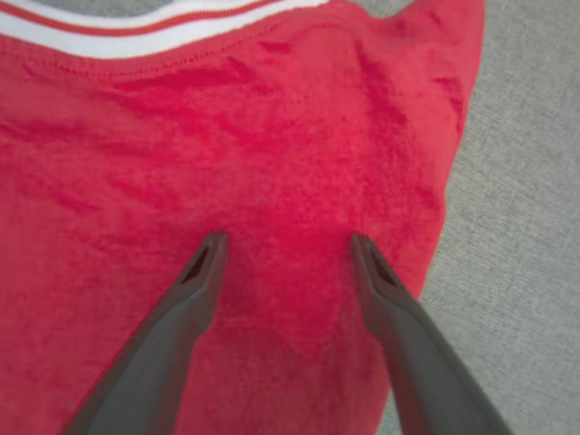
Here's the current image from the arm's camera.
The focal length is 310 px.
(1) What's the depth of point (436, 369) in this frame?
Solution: 64mm.
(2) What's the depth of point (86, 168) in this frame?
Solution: 105mm.
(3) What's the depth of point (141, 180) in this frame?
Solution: 108mm.
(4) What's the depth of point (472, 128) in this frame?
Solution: 131mm.
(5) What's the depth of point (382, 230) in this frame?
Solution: 109mm.
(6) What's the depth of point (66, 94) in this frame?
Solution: 99mm.
